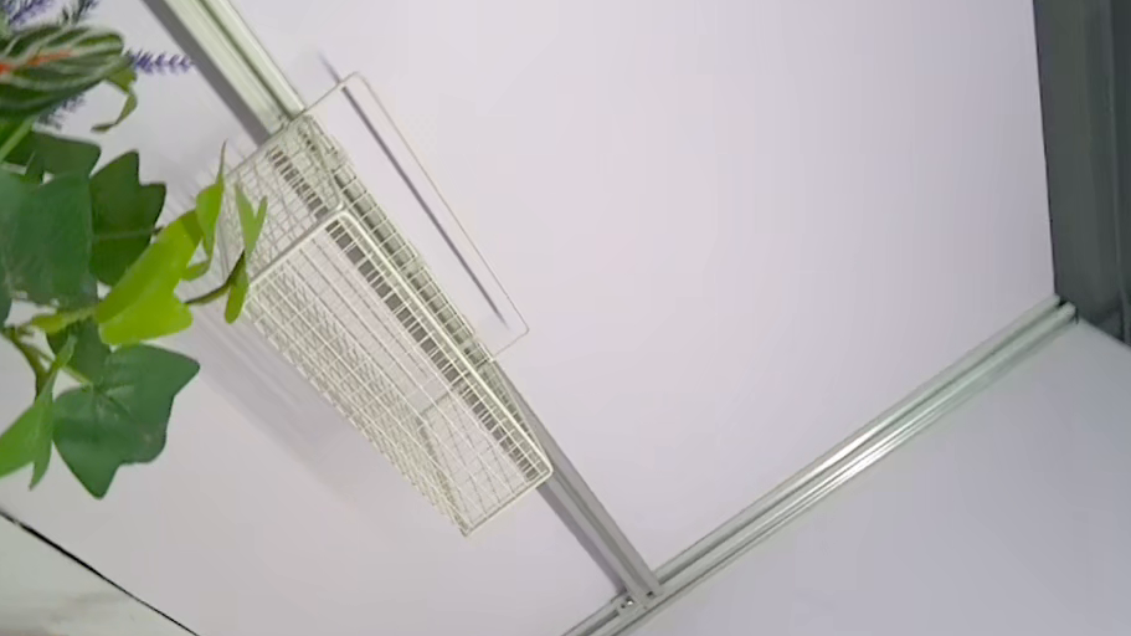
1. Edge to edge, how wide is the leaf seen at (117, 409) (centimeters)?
6.1 cm
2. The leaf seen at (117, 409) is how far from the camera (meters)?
0.329 m
